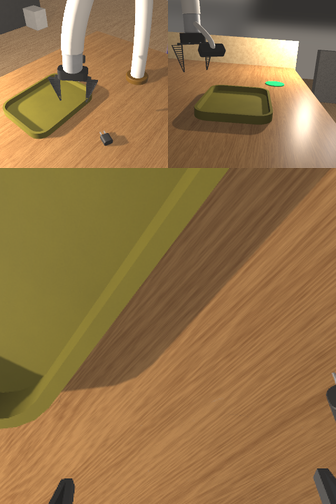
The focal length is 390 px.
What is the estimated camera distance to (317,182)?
160 mm

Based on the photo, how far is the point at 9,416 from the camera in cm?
20.9

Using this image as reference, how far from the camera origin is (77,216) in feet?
0.54

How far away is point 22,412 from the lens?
206 millimetres

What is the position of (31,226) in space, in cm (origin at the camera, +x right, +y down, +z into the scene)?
(-5.9, -4.7, 16.8)

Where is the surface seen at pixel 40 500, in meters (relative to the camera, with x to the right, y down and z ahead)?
(-0.102, 0.131, 0.302)

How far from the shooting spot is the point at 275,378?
0.22 meters

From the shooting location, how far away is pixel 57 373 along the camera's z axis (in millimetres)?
189

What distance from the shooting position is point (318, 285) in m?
0.19

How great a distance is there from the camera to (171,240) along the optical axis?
0.488 ft

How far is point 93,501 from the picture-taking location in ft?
0.99
